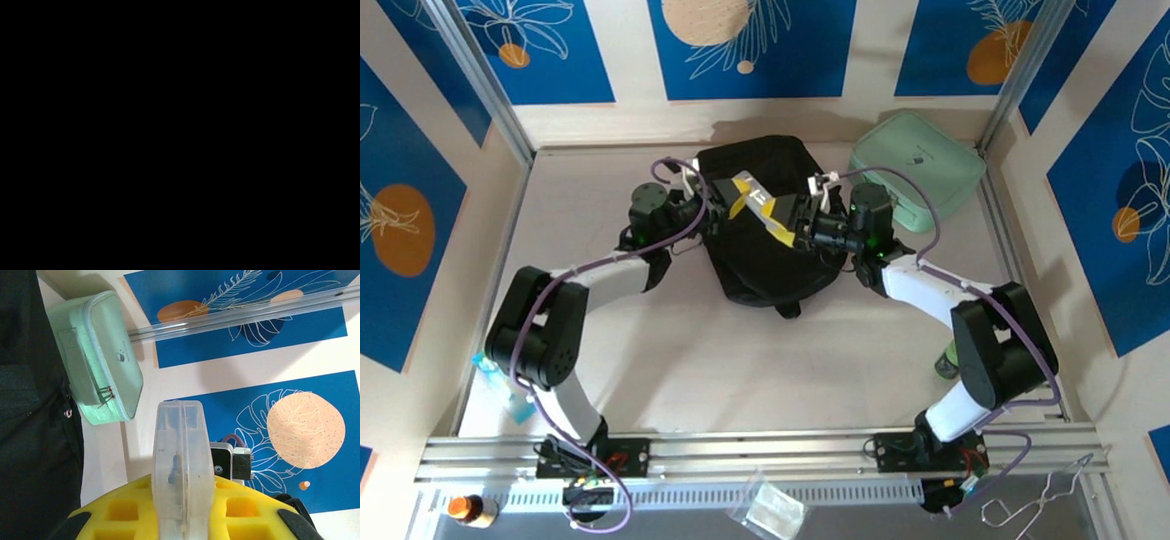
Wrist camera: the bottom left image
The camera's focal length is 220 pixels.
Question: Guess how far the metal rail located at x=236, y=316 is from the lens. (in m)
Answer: about 0.714 m

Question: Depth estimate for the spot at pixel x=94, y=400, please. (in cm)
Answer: about 42.5 cm

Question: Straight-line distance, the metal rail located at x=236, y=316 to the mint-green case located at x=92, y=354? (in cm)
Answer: about 50.9 cm

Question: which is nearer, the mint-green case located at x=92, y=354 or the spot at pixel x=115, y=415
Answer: the mint-green case located at x=92, y=354

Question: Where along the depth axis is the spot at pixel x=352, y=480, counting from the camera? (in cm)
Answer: about 66.5 cm

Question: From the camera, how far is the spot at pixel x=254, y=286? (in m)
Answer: about 0.596 m

